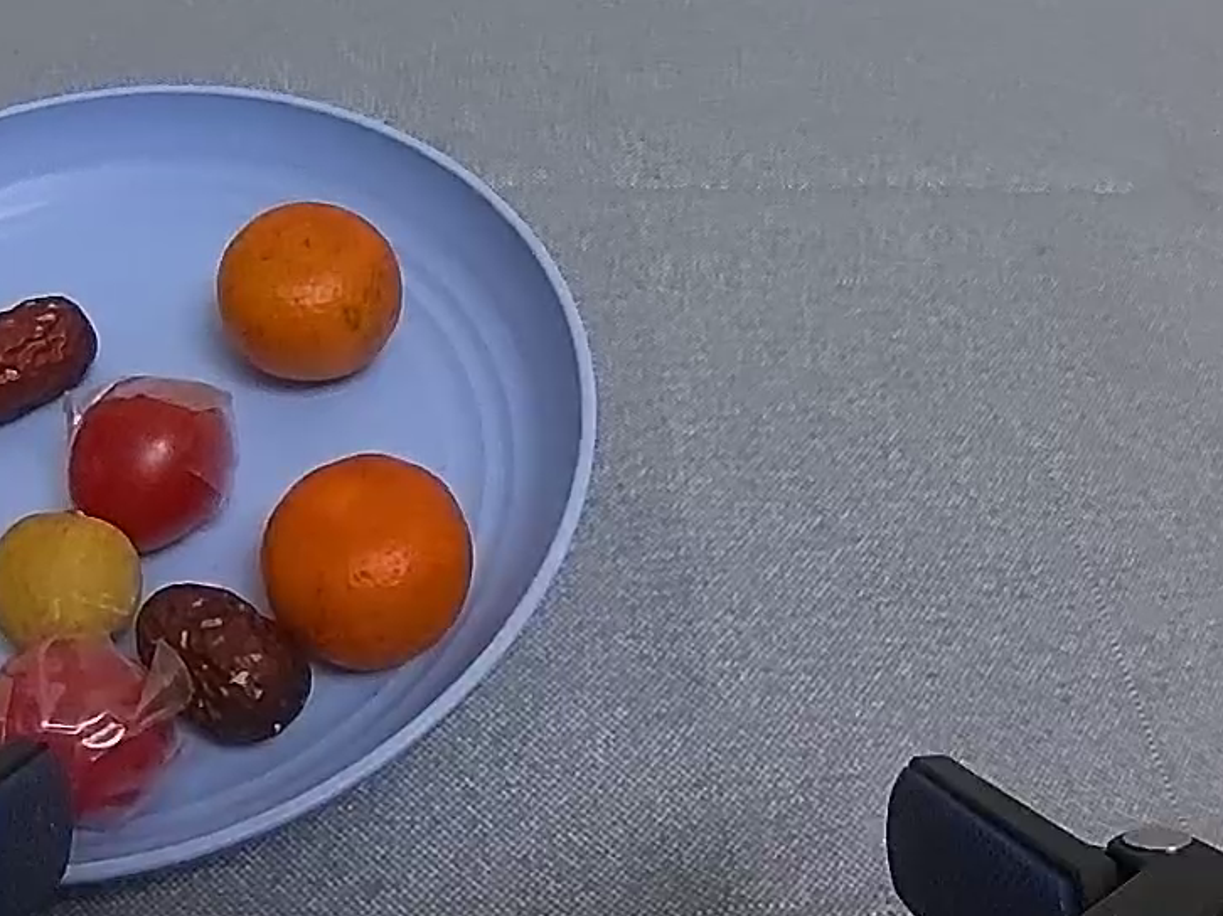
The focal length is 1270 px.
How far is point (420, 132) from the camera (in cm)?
32.8
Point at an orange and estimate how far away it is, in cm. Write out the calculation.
Location: (366, 561)
Edges: (294, 484), (443, 633)
Apparent size = sqrt((443 - 294)**2 + (633 - 484)**2) = 211 px
Physical size ~ 3.6 cm
Distance from the camera = focal length * physical size / apparent size = 1270 * 3.6 / 211 = 21.7 cm
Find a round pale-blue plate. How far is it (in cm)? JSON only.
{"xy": [113, 197], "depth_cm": 29.5}
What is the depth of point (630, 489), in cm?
25.2
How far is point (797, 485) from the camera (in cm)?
25.4
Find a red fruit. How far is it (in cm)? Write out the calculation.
Location: (150, 448)
Edges: (149, 379), (149, 551)
Apparent size = 551 - 379 = 172 px
Physical size ~ 3.2 cm
Distance from the camera = focal length * physical size / apparent size = 1270 * 3.2 / 172 = 23.6 cm
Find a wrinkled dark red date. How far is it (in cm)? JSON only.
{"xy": [37, 349], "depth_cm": 25.3}
